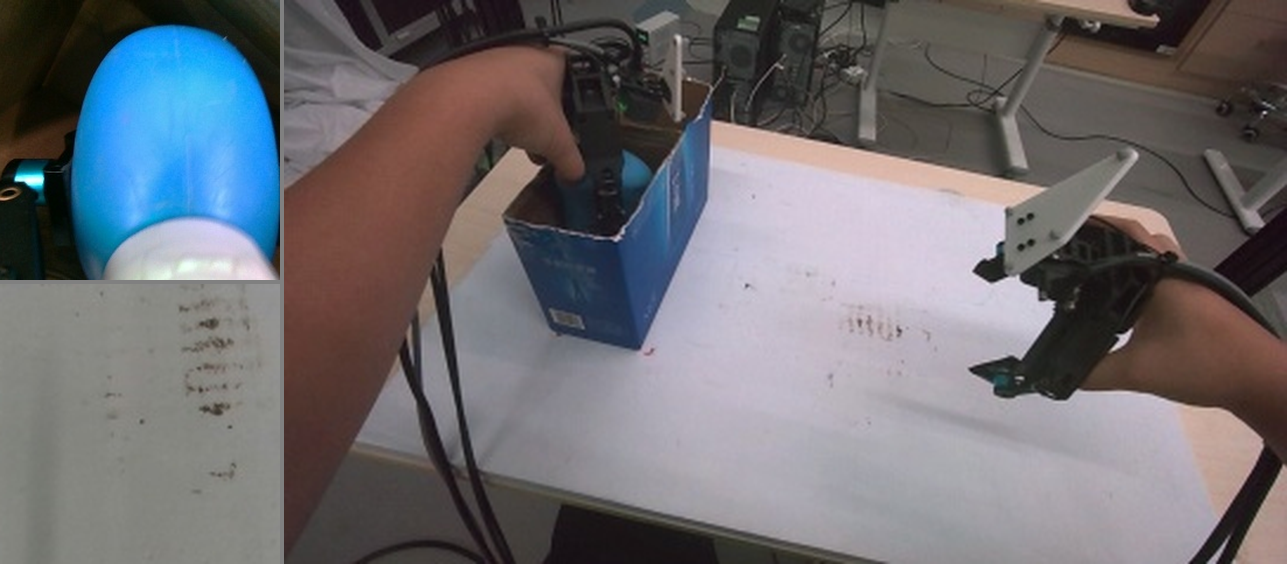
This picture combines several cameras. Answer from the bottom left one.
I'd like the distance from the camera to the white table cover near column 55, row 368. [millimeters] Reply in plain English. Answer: Looking through the camera, the white table cover near column 55, row 368 is about 233 mm away.
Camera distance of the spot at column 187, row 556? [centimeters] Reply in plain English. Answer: The spot at column 187, row 556 appears at a camera distance of 24.1 cm.
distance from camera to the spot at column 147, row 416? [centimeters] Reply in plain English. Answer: Seen from the camera, the spot at column 147, row 416 lies at a depth of 24.3 cm.
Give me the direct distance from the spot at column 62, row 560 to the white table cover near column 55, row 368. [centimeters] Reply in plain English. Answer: Taking depth into account, the spot at column 62, row 560 and the white table cover near column 55, row 368 are 9.3 cm apart.
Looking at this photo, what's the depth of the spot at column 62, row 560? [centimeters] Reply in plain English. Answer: From the lens, the spot at column 62, row 560 is about 22.4 cm away.
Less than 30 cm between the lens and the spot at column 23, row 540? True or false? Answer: True
